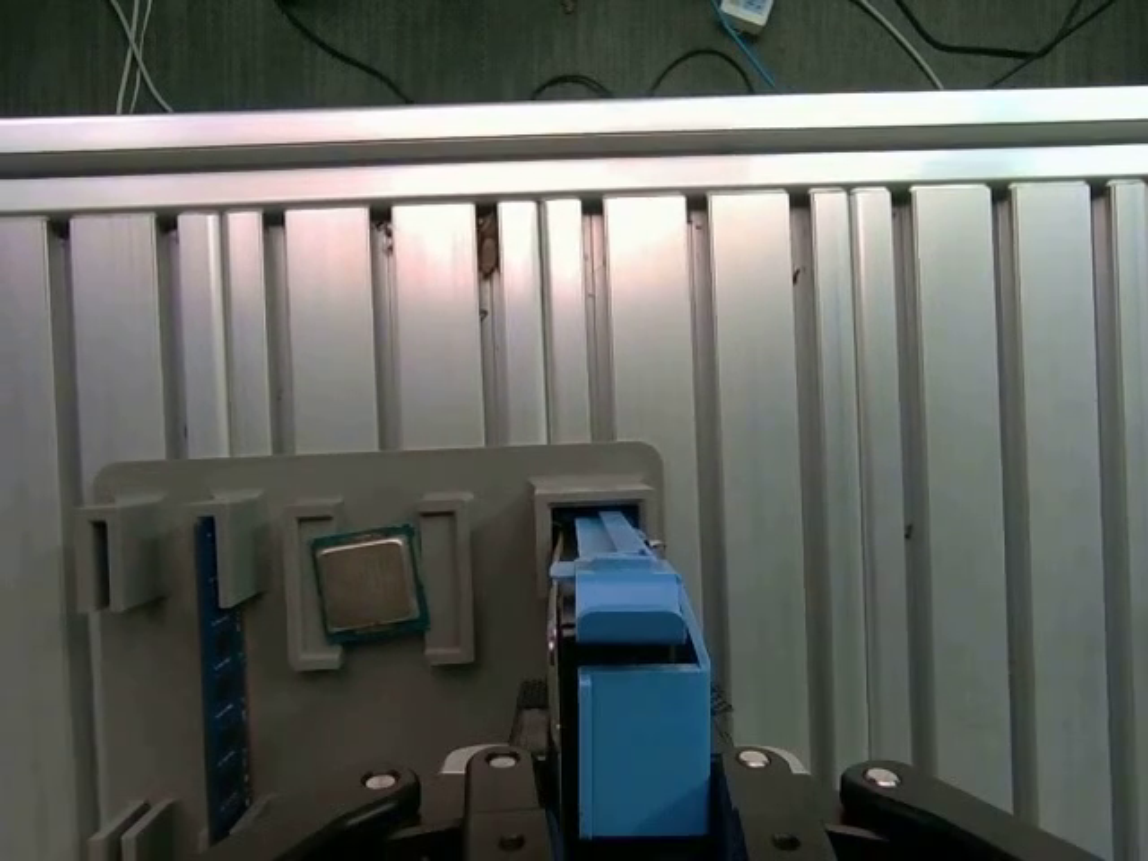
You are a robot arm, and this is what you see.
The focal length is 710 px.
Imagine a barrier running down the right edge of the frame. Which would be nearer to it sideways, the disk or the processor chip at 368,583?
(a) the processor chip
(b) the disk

b

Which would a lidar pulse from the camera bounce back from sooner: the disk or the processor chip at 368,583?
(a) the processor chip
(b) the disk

b

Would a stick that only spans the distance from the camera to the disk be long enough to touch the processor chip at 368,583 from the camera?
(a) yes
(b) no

b

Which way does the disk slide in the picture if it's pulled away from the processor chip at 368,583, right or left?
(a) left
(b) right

b

